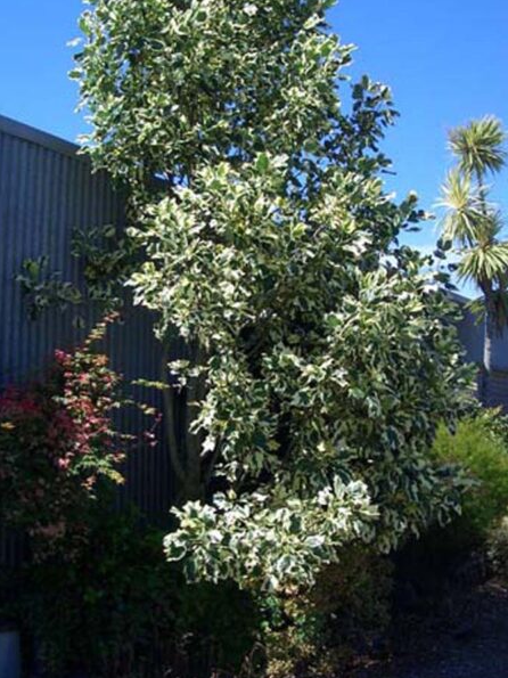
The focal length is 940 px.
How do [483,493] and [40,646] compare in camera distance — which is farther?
[483,493]

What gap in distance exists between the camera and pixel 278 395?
5.95 m

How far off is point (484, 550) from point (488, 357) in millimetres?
5042

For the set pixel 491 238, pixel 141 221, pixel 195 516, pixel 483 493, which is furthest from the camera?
pixel 491 238

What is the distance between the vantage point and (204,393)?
718 cm

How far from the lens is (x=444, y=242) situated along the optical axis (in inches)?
251

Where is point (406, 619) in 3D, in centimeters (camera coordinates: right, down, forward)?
(129, 238, 804)

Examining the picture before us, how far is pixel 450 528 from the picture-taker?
8.71m

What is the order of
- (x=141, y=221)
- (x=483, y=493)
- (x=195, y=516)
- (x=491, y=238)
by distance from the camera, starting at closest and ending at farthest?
(x=195, y=516)
(x=141, y=221)
(x=483, y=493)
(x=491, y=238)

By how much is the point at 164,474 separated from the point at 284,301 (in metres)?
2.56

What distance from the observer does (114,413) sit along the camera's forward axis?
283 inches

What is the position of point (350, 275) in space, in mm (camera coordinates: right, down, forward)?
(616, -408, 5986)

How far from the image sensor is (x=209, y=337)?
232 inches

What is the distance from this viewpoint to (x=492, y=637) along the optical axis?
771 cm

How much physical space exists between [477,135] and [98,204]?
8.27 m

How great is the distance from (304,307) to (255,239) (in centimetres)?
59

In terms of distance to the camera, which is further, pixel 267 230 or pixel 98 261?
pixel 98 261

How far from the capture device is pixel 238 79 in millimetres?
6721

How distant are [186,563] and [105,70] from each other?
362 centimetres

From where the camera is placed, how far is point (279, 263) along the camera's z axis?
5.74 m

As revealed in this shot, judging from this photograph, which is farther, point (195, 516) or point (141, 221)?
point (141, 221)

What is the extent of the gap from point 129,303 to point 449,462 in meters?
3.01

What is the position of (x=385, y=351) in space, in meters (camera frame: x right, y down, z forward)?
(0.79, 0.07, 5.62)
